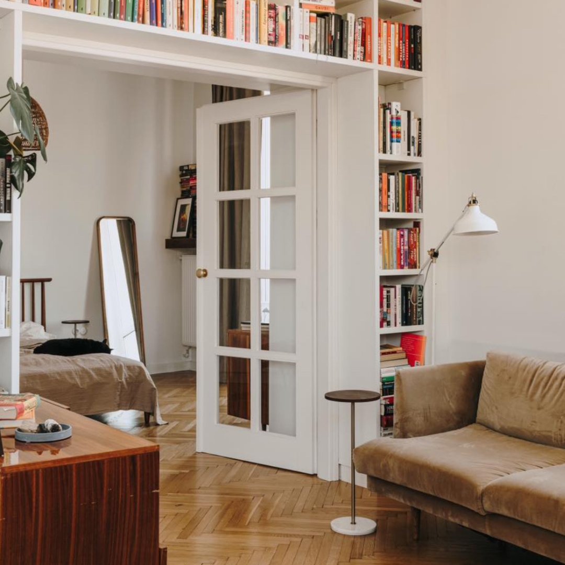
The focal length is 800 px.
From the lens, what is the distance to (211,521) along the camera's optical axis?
3.67 m

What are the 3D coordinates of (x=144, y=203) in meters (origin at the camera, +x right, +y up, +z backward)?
(-1.42, 0.82, -8.23)

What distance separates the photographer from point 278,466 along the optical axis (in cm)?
459

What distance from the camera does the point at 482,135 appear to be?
4227 millimetres

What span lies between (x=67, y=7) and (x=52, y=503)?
2.13m

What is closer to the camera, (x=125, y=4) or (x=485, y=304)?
(x=125, y=4)

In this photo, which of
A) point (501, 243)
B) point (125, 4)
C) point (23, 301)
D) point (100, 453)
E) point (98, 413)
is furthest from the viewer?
point (23, 301)

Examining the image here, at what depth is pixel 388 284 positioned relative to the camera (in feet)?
14.7

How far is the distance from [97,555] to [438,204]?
9.53 ft

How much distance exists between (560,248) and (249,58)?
5.82ft

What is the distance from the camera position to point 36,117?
7473 mm

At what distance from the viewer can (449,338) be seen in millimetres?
4438

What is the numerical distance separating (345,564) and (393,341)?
1.61m

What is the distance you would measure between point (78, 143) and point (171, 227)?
1.30 m

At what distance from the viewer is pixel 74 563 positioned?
2.10m

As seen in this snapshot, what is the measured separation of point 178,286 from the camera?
852cm

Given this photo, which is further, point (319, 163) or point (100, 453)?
point (319, 163)

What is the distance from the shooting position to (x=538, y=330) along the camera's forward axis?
3918mm

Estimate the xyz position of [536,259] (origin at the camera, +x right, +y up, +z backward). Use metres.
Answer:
(1.25, 0.11, -3.93)

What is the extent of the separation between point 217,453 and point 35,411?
7.55ft

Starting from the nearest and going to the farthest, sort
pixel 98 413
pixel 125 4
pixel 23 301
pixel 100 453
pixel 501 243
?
pixel 100 453 < pixel 125 4 < pixel 501 243 < pixel 98 413 < pixel 23 301

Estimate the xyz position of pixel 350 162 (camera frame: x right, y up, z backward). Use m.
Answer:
(0.37, 0.65, -4.34)
